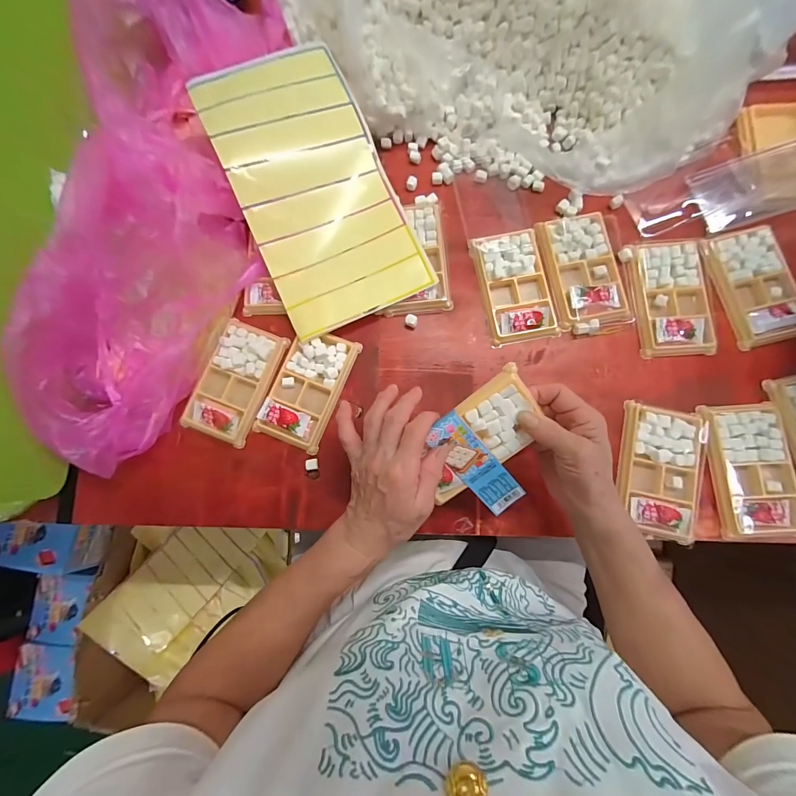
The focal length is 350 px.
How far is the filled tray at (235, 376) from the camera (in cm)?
41.6
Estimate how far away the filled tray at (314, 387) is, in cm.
41.0
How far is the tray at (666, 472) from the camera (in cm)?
37.7
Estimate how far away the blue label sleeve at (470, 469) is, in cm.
33.3
